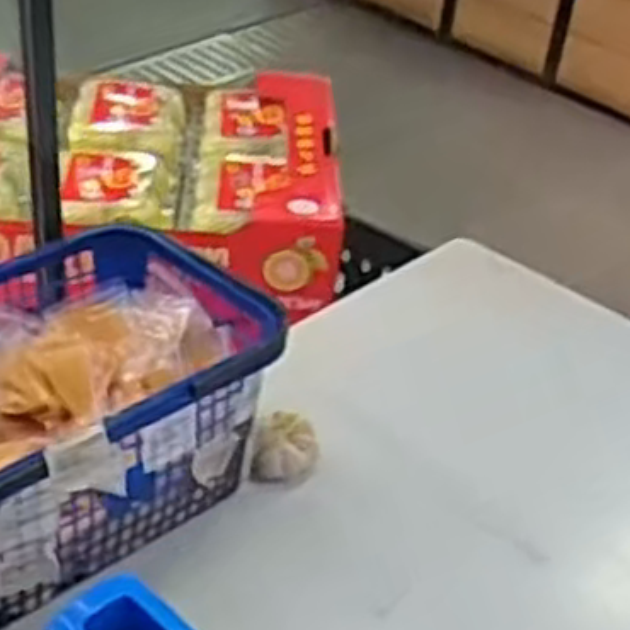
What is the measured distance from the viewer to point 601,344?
1013 millimetres

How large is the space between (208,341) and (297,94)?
727 mm

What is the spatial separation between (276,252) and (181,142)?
294 mm

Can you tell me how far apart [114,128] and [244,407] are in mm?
720

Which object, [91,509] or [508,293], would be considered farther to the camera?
[508,293]

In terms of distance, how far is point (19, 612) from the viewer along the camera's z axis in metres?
0.68

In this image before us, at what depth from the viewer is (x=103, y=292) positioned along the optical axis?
827mm

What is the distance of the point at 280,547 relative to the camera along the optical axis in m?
0.78

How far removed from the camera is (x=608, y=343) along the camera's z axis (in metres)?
1.01

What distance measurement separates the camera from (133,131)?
1420 millimetres

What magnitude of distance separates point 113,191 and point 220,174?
0.12 m

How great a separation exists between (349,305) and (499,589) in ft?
1.15

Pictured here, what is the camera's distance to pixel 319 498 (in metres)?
0.80

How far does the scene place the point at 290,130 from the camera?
4.572 ft

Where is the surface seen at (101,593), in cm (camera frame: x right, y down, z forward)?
(-11.3, 14.6, 60.7)

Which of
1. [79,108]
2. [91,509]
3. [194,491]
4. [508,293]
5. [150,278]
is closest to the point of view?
[91,509]

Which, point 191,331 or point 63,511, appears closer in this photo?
point 63,511

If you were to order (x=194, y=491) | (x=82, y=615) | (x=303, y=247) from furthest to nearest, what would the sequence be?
(x=303, y=247) → (x=194, y=491) → (x=82, y=615)

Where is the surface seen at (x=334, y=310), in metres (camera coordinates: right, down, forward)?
(0.017, -0.003, 1.058)

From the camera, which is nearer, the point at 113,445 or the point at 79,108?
the point at 113,445

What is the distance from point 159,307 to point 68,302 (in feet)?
0.21

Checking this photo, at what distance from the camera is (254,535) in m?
0.78

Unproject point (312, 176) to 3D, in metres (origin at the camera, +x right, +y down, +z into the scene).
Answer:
(-0.003, -0.148, 1.300)
